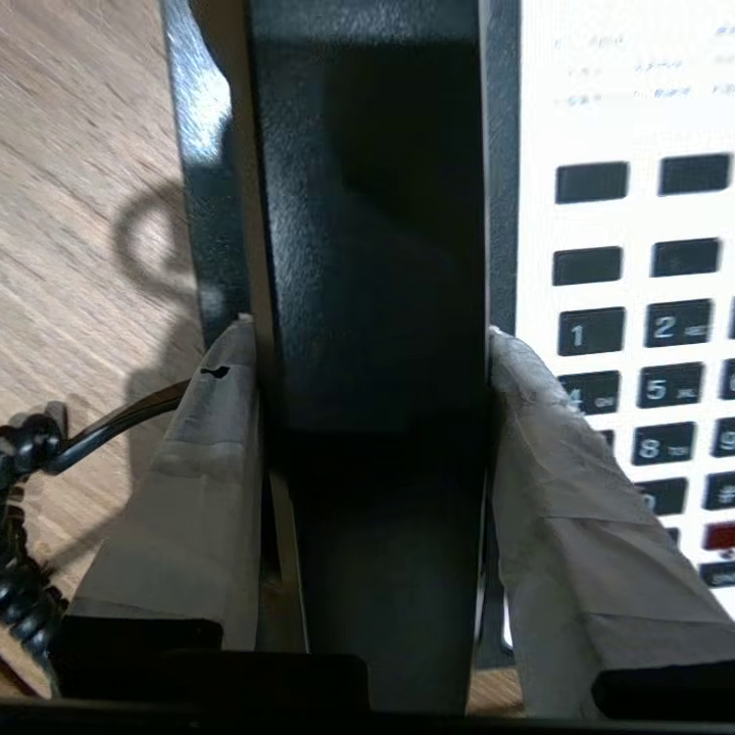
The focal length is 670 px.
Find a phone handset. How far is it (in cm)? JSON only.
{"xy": [368, 234], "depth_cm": 11.0}
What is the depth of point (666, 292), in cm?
15.4
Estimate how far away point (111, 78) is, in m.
0.18
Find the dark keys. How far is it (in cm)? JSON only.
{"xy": [680, 327], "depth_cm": 15.6}
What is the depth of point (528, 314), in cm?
15.2
